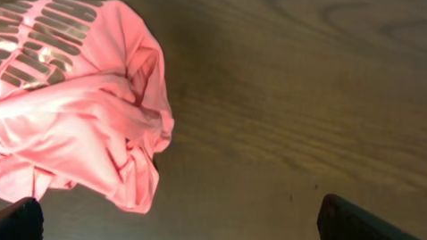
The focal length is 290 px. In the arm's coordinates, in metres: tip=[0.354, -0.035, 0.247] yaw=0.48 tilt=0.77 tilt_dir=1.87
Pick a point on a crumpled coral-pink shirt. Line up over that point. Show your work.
Crumpled coral-pink shirt: pixel (39, 99)
Spot straight below the gripper: (136, 200)
Gap right in the picture ≈ -0.108 m
Gap up in the picture ≈ 0.102 m
Picture right, in the arm's axes = (cos(yaw), sin(yaw)) = (cos(0.48), sin(0.48)) = (0.887, 0.462)
Picture up, in the arm's axes = (-sin(yaw), cos(yaw)) = (-0.462, 0.887)
Move = gap right · picture right + gap up · picture up = -0.108 · (0.887, 0.462) + 0.102 · (-0.462, 0.887) = (-0.143, 0.041) m
New position = tip + move = (0.354, -0.035) + (-0.143, 0.041) = (0.211, 0.006) m
Length of the move = √((-0.143)² + 0.041²) = 0.149 m
Lined up before moving (within 0.02 m)? 0.149 ≥ 0.02, so no
